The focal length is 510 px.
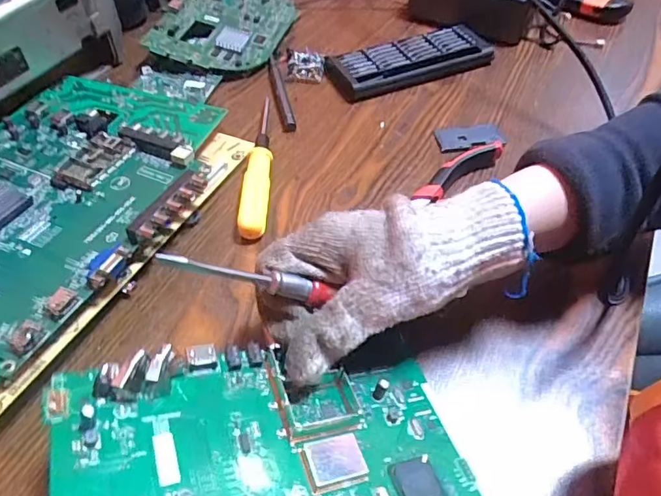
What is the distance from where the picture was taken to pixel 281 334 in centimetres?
26.8

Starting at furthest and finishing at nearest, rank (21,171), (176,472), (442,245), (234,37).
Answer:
1. (234,37)
2. (21,171)
3. (442,245)
4. (176,472)

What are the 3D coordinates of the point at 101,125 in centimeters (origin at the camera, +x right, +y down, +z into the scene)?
(-17.7, -9.5, 39.5)

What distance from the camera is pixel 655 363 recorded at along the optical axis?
0.52 metres

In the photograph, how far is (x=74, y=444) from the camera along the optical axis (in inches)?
8.46

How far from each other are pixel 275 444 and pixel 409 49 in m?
0.41

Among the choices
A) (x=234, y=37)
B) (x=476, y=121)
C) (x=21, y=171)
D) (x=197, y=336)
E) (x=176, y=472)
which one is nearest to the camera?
(x=176, y=472)

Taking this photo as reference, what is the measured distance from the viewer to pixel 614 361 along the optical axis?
0.999 feet

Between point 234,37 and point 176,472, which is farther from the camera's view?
point 234,37

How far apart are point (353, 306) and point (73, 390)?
134 mm

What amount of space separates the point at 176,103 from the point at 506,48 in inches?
13.06

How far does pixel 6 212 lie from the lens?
339 millimetres

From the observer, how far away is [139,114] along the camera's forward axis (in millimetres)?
428

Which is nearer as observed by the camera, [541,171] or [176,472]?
[176,472]

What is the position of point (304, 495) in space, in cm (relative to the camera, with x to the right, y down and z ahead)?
(-1.2, 11.0, 22.6)

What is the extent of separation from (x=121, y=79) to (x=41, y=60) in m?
0.07

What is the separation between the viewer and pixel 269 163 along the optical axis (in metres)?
0.40

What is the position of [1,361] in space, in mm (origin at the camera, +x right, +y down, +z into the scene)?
(-172, 60, 267)

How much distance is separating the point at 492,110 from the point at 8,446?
43.8cm

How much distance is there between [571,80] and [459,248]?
327mm

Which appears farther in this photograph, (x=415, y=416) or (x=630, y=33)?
(x=630, y=33)

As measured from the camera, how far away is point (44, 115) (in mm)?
413

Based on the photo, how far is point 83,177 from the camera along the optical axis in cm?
36.5
